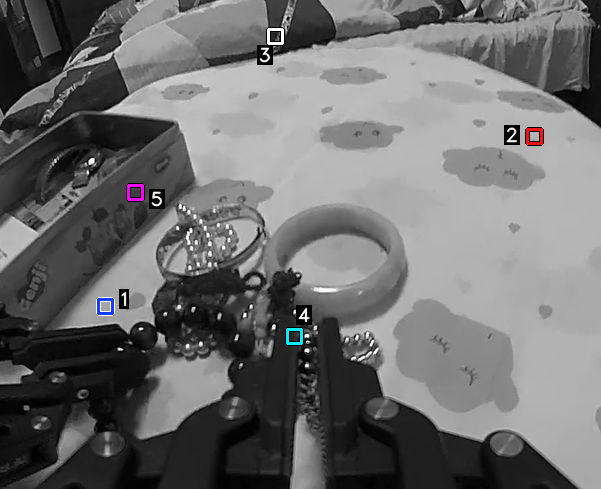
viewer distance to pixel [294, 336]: 111 millimetres
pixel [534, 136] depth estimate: 267 millimetres
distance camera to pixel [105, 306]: 217 millimetres
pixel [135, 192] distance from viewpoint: 254 millimetres
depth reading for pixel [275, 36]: 931 millimetres
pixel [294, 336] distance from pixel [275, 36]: 990 millimetres
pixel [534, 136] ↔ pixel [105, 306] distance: 322 millimetres
